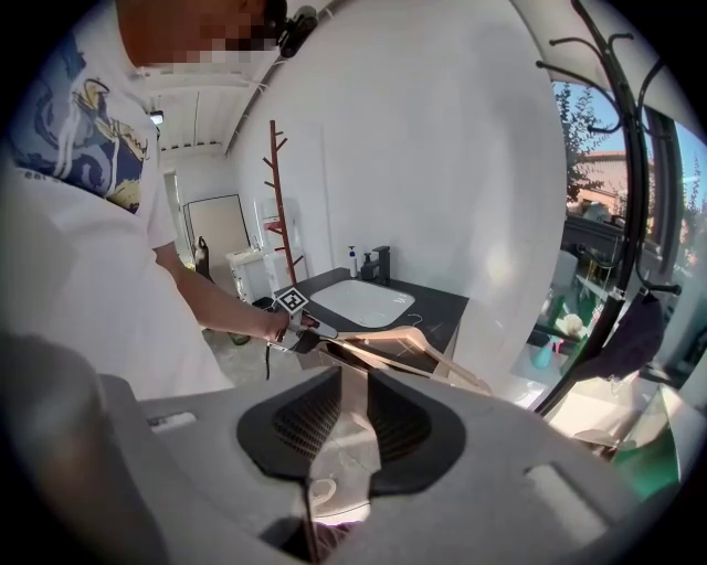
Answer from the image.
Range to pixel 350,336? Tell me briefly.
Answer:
Measured from the camera, pixel 350,336 is 47.2 centimeters away.
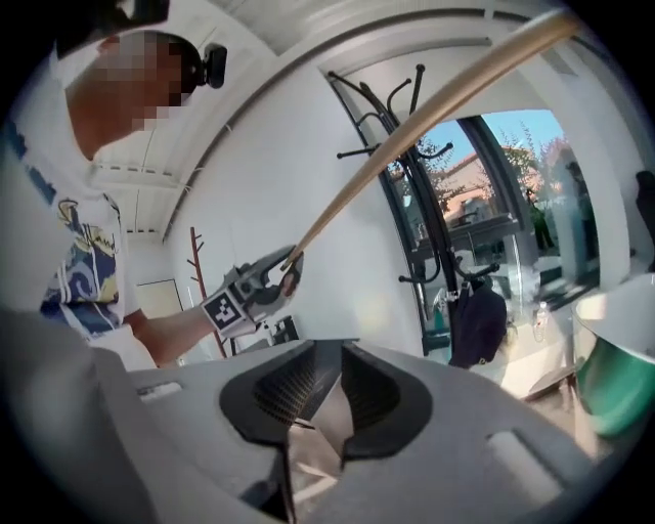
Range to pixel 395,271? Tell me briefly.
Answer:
Measured from the camera, pixel 395,271 is 64.1 centimeters away.
